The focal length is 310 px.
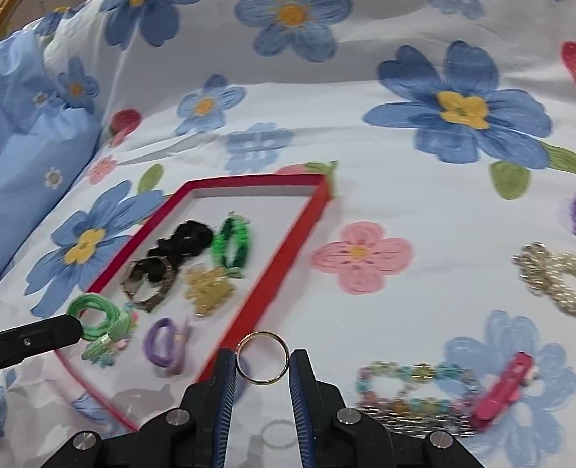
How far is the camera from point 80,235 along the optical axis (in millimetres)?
444

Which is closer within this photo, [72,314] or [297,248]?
[72,314]

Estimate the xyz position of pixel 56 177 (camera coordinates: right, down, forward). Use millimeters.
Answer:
(-509, -148, 550)

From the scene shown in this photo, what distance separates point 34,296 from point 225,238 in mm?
346

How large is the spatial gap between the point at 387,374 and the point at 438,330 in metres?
0.048

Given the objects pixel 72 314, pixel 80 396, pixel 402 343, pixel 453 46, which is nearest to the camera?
pixel 72 314

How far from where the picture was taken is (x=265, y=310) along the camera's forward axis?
0.239m

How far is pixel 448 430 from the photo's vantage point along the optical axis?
0.136 metres

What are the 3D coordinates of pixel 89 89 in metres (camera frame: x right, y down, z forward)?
(-0.468, -0.379, 0.591)

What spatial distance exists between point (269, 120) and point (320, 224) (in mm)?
244

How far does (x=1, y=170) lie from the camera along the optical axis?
0.495 m

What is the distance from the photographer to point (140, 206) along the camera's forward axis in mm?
439

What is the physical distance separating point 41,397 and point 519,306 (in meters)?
0.412

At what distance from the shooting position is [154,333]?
0.765ft

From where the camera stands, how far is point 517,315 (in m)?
0.173

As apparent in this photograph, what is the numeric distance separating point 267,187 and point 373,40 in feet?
0.987

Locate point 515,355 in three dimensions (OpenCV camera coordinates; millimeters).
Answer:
(153, 72, 153)

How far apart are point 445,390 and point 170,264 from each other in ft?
0.905

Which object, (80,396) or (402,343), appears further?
(80,396)

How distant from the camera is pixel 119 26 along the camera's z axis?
46.7 cm

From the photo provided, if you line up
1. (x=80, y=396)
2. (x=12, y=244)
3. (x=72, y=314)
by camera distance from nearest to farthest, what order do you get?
(x=72, y=314), (x=80, y=396), (x=12, y=244)

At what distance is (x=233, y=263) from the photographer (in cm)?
28.8

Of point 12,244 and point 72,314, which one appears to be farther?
point 12,244
